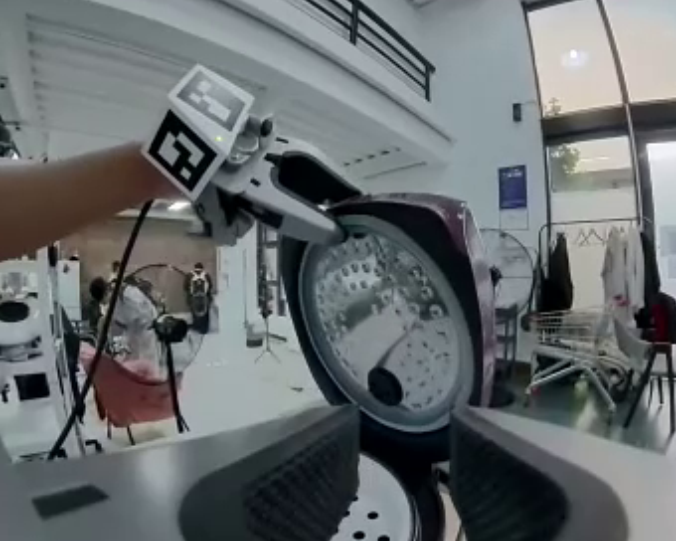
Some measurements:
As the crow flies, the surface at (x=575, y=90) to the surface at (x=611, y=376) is 2.90 m.
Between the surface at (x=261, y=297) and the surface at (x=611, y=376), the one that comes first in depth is the surface at (x=611, y=376).
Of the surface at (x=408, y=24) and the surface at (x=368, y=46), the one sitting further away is the surface at (x=408, y=24).
